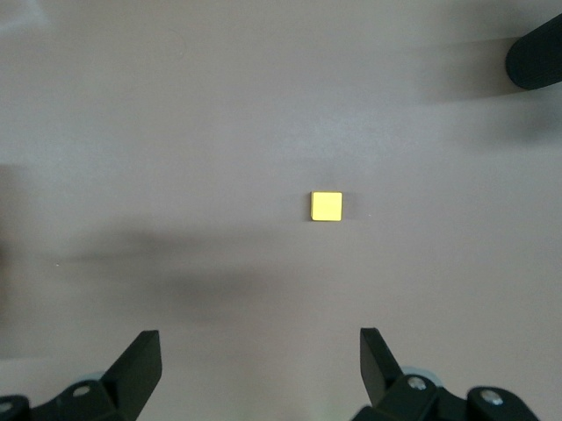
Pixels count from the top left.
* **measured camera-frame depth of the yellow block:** 61 cm
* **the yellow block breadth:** 6 cm
